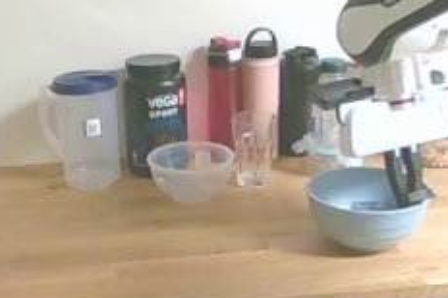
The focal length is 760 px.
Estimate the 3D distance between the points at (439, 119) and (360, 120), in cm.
14.3
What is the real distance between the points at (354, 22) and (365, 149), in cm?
20.4
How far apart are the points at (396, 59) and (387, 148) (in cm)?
15.8
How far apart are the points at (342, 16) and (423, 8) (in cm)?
13.3
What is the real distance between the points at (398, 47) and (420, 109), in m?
0.18
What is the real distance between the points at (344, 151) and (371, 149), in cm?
3.9
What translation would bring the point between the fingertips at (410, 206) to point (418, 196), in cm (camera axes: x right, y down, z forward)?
0.9, -1.5, -0.9
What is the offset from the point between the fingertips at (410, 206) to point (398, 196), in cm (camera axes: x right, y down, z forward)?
-1.9, -1.5, -0.3
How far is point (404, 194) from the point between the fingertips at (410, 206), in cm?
2.9
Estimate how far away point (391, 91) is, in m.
1.11
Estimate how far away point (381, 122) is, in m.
1.13
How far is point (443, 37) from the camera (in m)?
1.03
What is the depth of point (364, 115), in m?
1.12
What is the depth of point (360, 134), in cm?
111.8
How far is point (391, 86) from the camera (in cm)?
111.3
